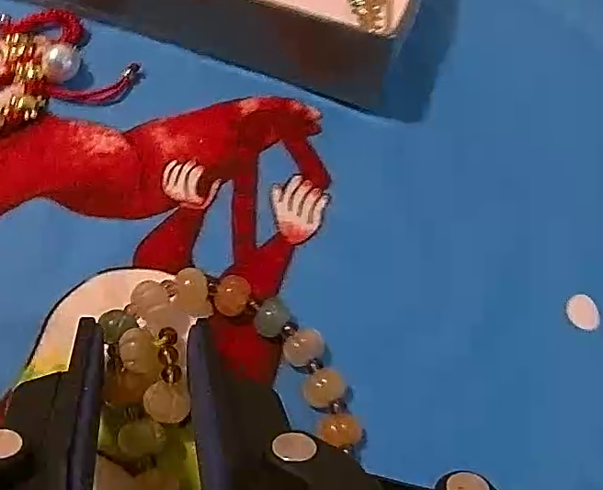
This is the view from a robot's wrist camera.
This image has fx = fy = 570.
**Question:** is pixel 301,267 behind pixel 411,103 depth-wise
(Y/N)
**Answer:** N

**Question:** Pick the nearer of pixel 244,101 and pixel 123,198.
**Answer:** pixel 123,198

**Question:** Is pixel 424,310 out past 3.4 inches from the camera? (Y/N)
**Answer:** Y

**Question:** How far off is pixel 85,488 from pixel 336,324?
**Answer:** 3.5 inches

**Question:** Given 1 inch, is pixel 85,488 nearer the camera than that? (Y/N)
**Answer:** N

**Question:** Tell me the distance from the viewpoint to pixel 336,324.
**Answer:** 5.8 inches

